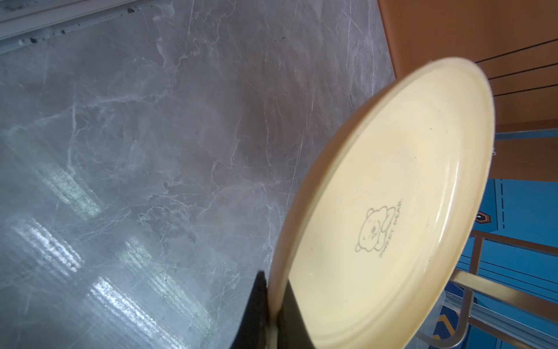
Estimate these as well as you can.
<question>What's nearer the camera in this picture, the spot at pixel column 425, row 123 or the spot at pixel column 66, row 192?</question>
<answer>The spot at pixel column 425, row 123.</answer>
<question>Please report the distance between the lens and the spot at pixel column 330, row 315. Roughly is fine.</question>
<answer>13 centimetres.</answer>
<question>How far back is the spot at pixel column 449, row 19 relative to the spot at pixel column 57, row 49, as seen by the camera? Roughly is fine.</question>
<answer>22 centimetres.</answer>
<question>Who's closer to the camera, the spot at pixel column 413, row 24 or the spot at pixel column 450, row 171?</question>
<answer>The spot at pixel column 450, row 171.</answer>
